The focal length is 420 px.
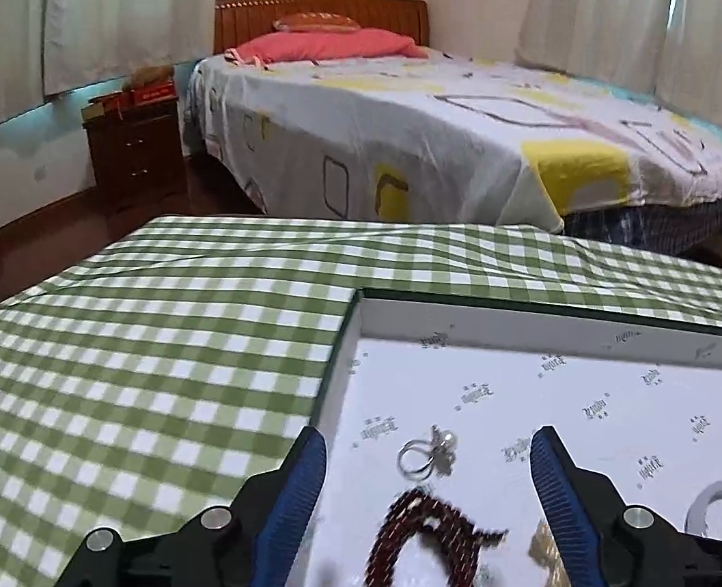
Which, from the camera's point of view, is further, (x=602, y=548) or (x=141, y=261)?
(x=141, y=261)

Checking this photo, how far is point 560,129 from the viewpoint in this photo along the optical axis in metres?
0.54

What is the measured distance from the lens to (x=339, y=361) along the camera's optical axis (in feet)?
0.70

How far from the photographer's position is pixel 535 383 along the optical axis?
0.23 m

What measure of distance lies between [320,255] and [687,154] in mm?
1013

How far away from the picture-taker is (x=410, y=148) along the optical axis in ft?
1.85

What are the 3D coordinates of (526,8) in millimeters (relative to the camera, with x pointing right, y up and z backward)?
(757, 1477, -1658)

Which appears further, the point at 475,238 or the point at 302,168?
the point at 302,168

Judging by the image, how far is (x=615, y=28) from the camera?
1.29 m

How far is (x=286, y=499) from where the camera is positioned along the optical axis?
84 mm

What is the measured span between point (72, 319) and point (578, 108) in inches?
39.68

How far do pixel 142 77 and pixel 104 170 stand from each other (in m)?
0.46

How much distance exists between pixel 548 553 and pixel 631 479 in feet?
0.22

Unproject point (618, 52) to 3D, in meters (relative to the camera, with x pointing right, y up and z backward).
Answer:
(1.029, 1.072, -1.330)

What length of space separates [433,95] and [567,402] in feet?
2.02

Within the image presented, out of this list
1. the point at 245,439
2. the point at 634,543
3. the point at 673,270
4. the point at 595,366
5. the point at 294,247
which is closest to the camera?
the point at 634,543

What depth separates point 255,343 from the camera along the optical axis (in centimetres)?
26.6

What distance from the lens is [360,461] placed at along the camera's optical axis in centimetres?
19.2

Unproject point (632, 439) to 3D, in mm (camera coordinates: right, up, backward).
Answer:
(150, -80, -189)

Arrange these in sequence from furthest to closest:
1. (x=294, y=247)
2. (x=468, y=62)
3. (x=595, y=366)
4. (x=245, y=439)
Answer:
(x=468, y=62)
(x=294, y=247)
(x=595, y=366)
(x=245, y=439)

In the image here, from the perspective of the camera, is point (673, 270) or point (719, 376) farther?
point (673, 270)

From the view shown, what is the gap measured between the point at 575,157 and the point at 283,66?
1368mm

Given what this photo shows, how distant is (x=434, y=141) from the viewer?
1.714ft
